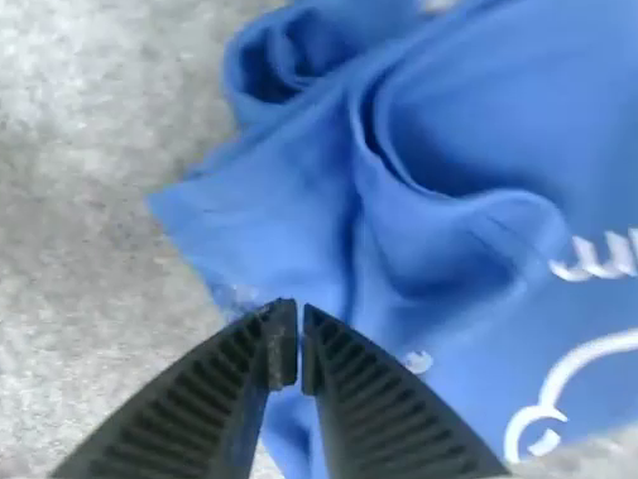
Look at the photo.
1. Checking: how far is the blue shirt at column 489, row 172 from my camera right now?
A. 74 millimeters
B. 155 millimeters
B.
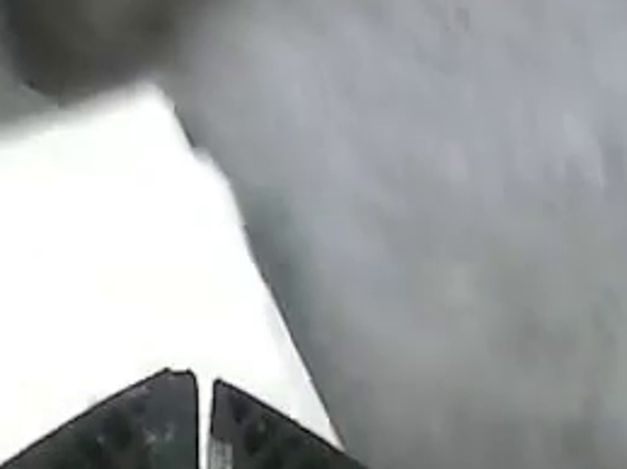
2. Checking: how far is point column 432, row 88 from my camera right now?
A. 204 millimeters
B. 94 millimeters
A.
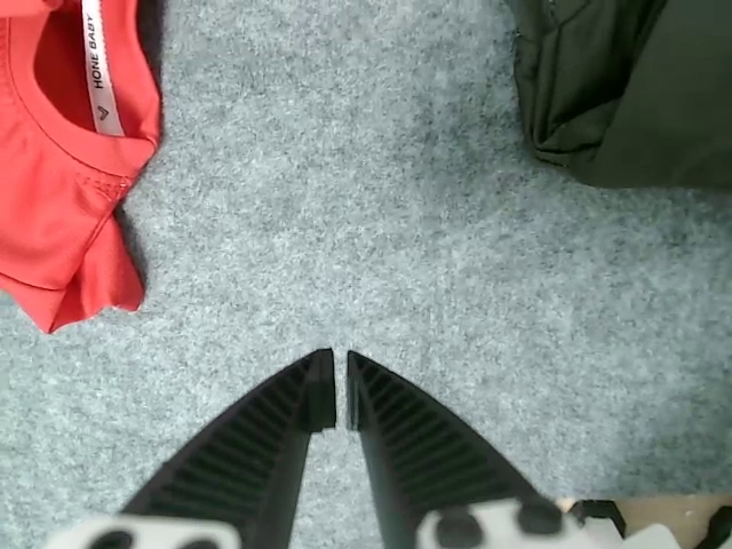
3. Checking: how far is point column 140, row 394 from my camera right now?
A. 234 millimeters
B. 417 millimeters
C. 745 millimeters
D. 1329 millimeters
A.
